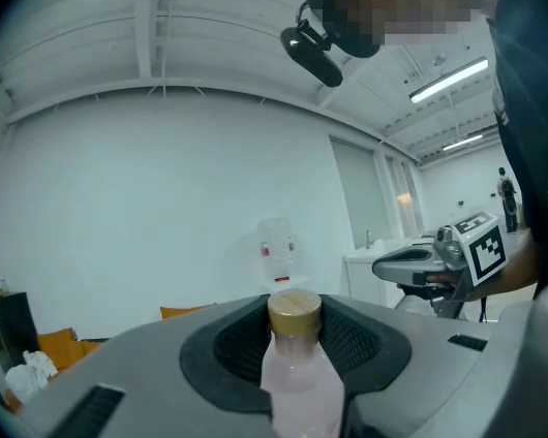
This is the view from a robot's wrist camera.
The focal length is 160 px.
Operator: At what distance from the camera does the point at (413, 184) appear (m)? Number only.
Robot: 3.30
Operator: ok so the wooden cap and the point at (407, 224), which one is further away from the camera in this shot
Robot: point at (407, 224)
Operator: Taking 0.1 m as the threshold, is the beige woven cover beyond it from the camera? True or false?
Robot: beige woven cover not visible
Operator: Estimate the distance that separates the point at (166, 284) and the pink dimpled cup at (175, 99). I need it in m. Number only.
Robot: not in the image
